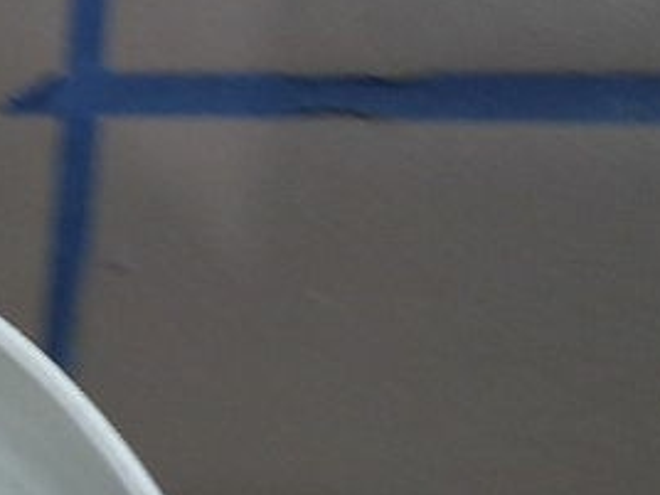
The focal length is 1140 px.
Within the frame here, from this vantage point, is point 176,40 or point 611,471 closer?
point 611,471

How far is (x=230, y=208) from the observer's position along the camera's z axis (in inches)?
9.50

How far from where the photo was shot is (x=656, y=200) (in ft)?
0.74

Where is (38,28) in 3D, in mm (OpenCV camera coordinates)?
(-66, -50, 254)

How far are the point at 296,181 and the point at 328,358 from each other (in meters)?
0.04

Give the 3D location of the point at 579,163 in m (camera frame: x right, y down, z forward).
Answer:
(0.048, -0.016, 0.230)

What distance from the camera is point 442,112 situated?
0.774ft

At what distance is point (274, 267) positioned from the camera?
0.24 meters

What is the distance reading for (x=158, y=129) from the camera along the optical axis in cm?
24.6

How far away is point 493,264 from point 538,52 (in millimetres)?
43

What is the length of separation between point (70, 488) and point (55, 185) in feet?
0.28

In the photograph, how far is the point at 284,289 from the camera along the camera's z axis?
237 mm

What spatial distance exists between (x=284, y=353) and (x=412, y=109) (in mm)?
56

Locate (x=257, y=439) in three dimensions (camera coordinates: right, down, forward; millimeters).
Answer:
(-15, 40, 234)

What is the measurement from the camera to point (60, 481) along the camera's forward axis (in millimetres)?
184

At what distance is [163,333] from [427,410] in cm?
5.7

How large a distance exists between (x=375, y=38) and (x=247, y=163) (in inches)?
1.45

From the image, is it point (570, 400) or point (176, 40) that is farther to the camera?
point (176, 40)

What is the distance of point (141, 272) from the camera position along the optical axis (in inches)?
9.56

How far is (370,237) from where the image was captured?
235 millimetres
